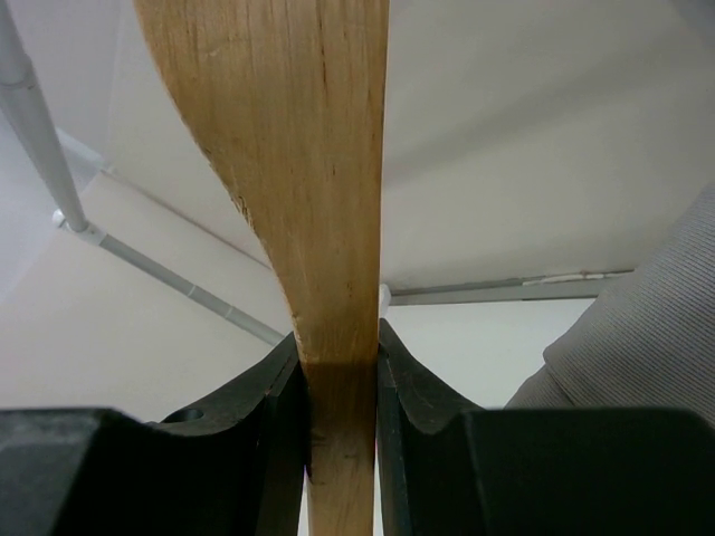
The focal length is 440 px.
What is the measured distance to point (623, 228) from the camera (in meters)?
0.418

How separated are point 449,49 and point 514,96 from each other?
0.208ft

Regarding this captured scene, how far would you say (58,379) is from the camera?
2.740ft

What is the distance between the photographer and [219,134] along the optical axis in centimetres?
8.2

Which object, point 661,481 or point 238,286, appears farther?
point 238,286

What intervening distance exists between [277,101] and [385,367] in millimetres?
60

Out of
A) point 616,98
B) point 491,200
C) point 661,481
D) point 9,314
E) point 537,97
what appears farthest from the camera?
point 9,314

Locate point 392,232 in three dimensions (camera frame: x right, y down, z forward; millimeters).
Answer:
(48, -56, 642)

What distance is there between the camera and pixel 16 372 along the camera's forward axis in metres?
0.805

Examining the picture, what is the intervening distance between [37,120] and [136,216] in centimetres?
75.9

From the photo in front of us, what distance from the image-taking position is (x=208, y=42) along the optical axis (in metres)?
0.075

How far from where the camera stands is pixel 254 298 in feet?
3.394

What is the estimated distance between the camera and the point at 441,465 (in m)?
0.045

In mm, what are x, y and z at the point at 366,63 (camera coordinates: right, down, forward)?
(1, -37, 79)

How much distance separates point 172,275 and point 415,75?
43.8 centimetres

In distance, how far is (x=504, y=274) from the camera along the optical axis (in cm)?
59.8

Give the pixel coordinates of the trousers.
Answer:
(648,335)
